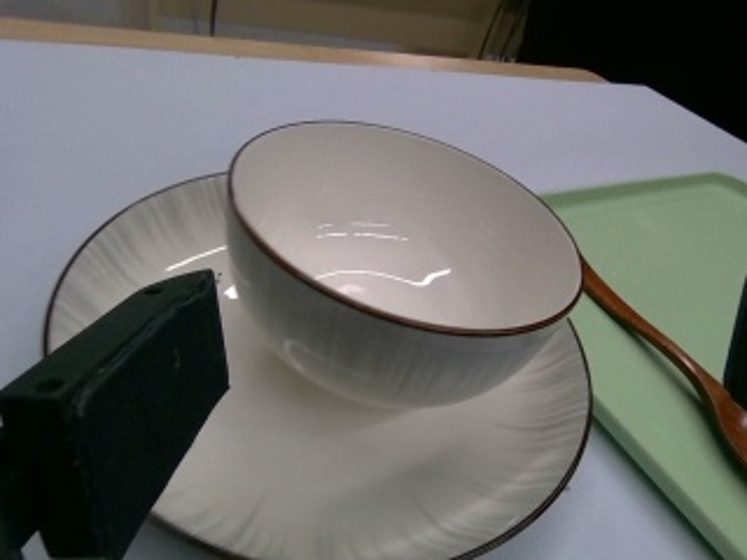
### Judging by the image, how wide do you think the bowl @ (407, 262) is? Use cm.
10.9 cm

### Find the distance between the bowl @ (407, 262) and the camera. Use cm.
About 20.9 cm from the camera.

